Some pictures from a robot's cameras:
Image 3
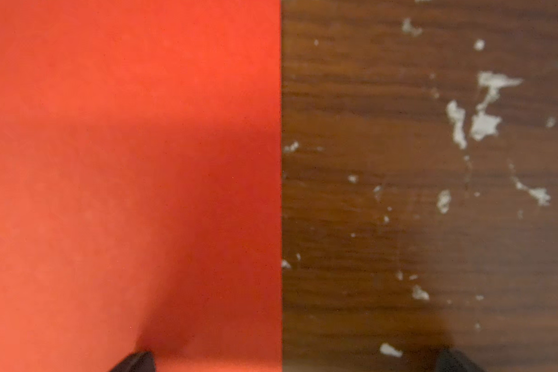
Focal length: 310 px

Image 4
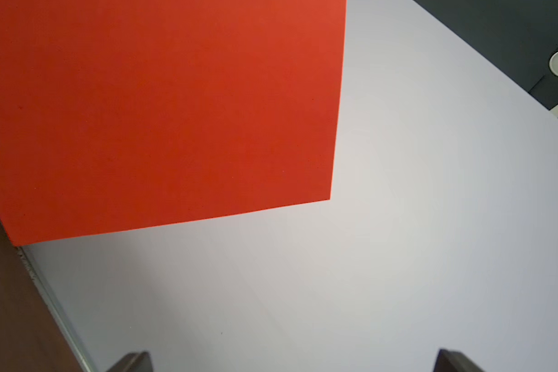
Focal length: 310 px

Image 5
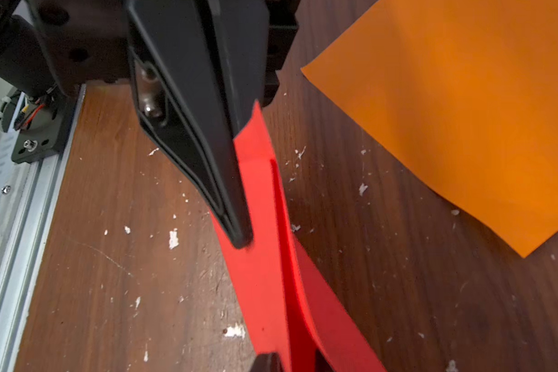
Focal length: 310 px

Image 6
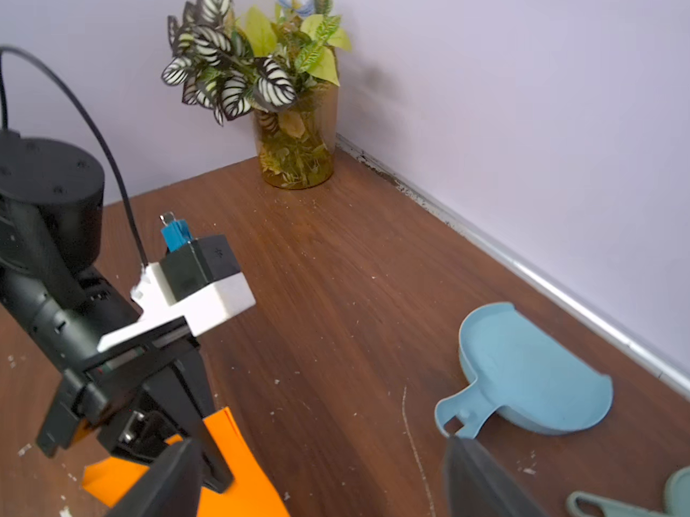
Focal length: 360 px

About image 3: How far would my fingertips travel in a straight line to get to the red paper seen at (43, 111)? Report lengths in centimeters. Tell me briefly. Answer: Straight-line range from the fingertips to the red paper seen at (43, 111): 9.6 cm.
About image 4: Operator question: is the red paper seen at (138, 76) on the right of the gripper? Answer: No
